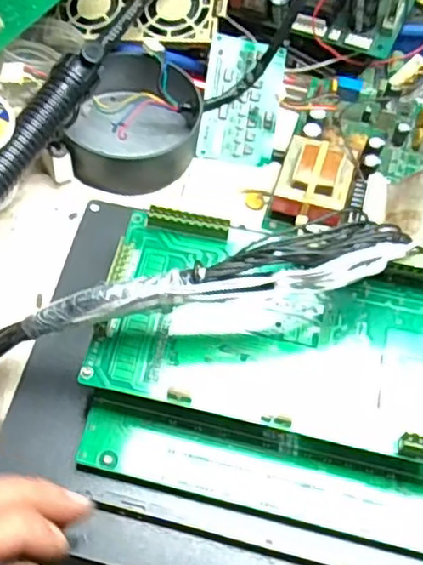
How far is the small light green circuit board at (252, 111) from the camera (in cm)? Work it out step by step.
Edge pixels: (250, 40), (231, 162)
Actual span: about 9.4 cm
Span in pixels = sqrt((250 - 231)^2 + (162 - 40)^2) = 123 px
Focal length: about 650 px
Distance from the camera = focal length * actual span / span in pixels = 650 * 9.4 / 123 = 49.7 cm
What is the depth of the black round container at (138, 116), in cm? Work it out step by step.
Edge pixels: (172, 65), (103, 191)
Actual span: about 10.6 cm
Span in pixels = sqrt((172 - 103)^2 + (191 - 65)^2) = 144 px
Distance from the camera = focal length * actual span / span in pixels = 650 * 10.6 / 144 = 47.8 cm
